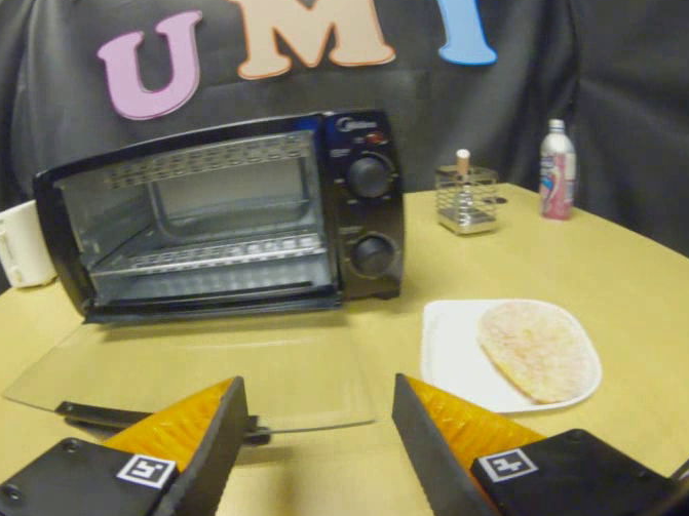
Input: For this image, determine the depth of the point at (493, 31). No need to be exact. Spell it out.
Output: sixty-one centimetres
Input: Identify whichever of the point at (284, 474) and the point at (164, 451) lies farther from the camera.
Output: the point at (284, 474)
Input: Between the point at (403, 192) and the point at (357, 438), how far is it? No need to be exact. Spell it out.
Output: twenty-two centimetres
Input: what is the distance from camera to the point at (123, 52) minus the distance to the point at (270, 490)
No need to be exact. Spell it out.
Output: forty-one centimetres
